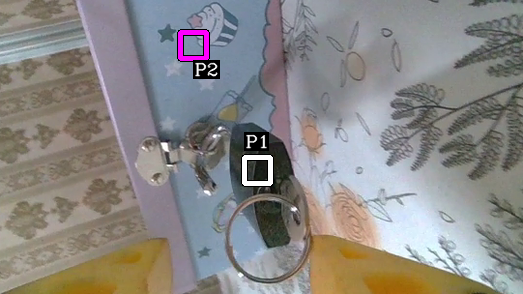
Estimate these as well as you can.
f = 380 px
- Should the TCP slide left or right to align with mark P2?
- Left
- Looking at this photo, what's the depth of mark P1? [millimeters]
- About 117 mm
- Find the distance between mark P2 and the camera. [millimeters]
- About 142 mm
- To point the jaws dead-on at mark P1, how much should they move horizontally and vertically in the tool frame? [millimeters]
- Right 6 mm and up 6 mm
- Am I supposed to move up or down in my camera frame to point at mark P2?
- Up
